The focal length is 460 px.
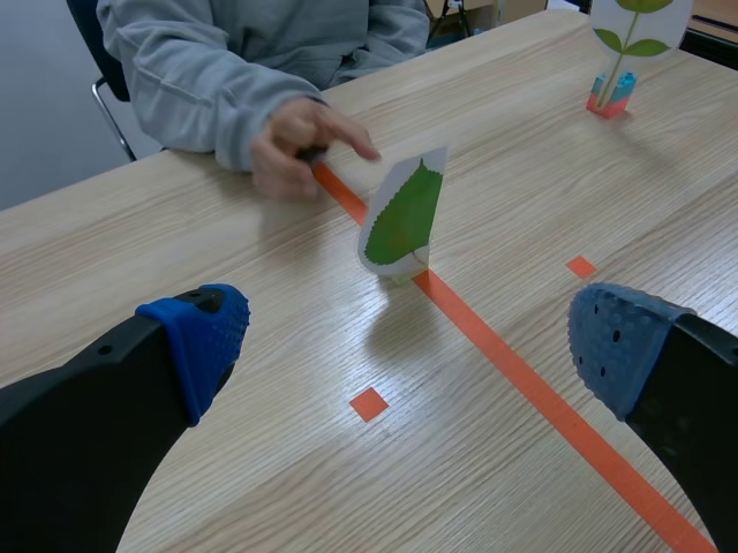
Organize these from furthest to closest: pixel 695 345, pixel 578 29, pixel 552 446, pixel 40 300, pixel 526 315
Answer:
pixel 578 29
pixel 40 300
pixel 526 315
pixel 552 446
pixel 695 345

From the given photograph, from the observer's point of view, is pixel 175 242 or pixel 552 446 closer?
pixel 552 446

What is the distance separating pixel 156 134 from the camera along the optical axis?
516mm

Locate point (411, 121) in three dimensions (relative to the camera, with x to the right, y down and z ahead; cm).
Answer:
(4.5, -19.5, 53.5)

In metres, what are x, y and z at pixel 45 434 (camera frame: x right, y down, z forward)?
(-0.046, 0.021, 0.064)

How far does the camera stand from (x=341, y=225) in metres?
0.430

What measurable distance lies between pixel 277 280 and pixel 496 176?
24.7 cm

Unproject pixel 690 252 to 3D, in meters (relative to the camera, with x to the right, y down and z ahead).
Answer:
(0.275, -0.029, 0.389)

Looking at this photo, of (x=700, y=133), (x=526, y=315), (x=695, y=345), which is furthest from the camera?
(x=700, y=133)

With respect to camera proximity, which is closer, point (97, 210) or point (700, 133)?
point (97, 210)

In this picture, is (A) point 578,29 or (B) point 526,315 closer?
(B) point 526,315

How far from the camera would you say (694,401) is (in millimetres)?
81

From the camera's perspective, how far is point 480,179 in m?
0.464

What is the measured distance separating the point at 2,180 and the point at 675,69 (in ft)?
3.739

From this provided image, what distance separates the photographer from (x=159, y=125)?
1.655ft

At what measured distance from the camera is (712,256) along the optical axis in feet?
1.265

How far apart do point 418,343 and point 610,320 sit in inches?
9.73

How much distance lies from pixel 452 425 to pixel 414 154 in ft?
1.000

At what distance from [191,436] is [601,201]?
0.411 meters

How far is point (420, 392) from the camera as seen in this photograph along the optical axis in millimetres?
319

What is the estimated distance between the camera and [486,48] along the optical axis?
64.2cm

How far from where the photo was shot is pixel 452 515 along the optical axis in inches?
10.55

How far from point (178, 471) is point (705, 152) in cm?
57.6
